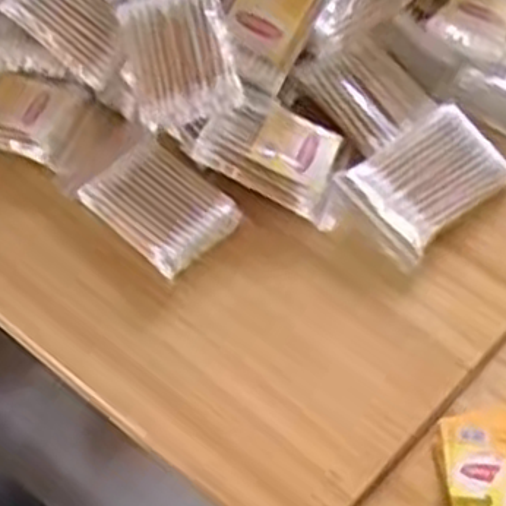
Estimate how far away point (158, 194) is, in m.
0.544
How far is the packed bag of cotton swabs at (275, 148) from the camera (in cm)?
55.1
